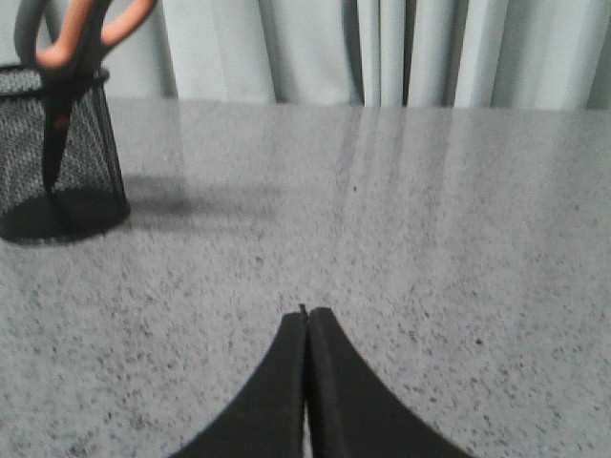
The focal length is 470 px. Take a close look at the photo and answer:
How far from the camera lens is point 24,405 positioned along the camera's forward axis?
185mm

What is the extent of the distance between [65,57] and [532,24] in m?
0.513

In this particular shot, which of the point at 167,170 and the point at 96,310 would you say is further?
the point at 167,170

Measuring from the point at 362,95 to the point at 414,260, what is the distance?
0.400 m

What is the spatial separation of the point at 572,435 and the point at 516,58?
1.656 ft

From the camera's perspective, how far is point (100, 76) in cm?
27.6

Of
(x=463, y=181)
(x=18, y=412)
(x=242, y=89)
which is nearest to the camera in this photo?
(x=18, y=412)

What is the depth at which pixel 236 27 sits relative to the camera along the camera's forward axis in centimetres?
56.3

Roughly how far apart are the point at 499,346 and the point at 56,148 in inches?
10.03

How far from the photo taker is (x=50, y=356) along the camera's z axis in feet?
0.680

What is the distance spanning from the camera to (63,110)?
0.258 metres

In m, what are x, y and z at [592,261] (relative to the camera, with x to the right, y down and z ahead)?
(0.165, 0.025, 0.275)

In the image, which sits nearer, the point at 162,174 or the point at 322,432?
the point at 322,432

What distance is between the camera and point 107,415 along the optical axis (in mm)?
180

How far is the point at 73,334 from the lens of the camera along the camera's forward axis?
0.220 metres

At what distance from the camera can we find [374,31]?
56.6 centimetres

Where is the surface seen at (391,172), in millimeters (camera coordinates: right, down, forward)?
(70, -40, 393)
